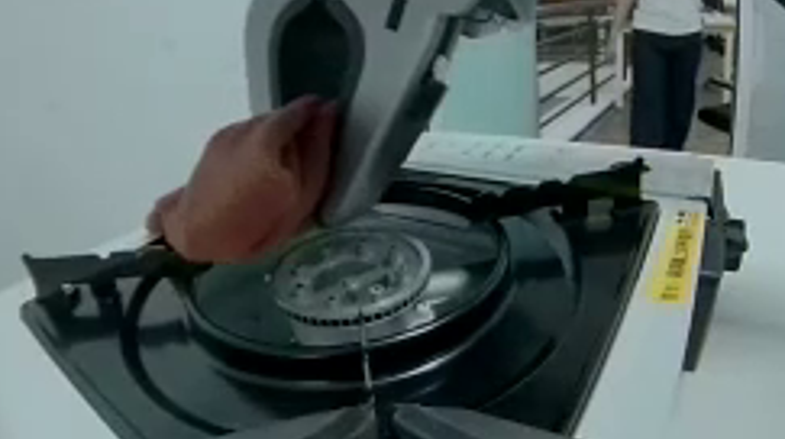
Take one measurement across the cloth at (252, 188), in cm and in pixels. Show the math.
True size ≈ 4.5 cm
Endpoints: (224, 131), (280, 243)
Size in pixels = √((280 − 224)² + (243 − 131)²) = 125 px
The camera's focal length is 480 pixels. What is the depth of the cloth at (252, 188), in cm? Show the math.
Distance from the camera = focal length × true size / size in pixels = 480 × 4.5 / 125 = 17.3 cm
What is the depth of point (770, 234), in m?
0.301
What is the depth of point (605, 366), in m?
0.129
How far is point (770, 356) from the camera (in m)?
0.198
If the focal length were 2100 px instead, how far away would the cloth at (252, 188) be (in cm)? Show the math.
Distance from the camera = focal length × true size / size in pixels = 2100 × 4.5 / 125 = 75.6 cm
